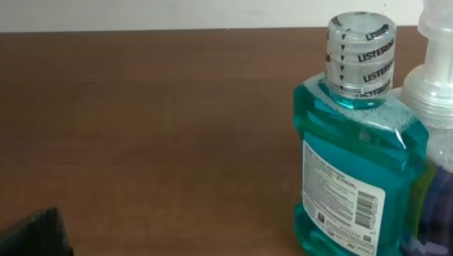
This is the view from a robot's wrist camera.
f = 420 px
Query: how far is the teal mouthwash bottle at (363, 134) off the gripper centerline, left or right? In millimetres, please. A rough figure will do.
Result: Laterally, the teal mouthwash bottle at (363, 134) lies away from the gripper tips by 44 millimetres right.
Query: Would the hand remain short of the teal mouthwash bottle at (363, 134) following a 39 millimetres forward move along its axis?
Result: Yep
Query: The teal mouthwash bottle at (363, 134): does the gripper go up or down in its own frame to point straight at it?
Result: In gripper coordinates, pointing straight at the teal mouthwash bottle at (363, 134) requires the gripper to move down.
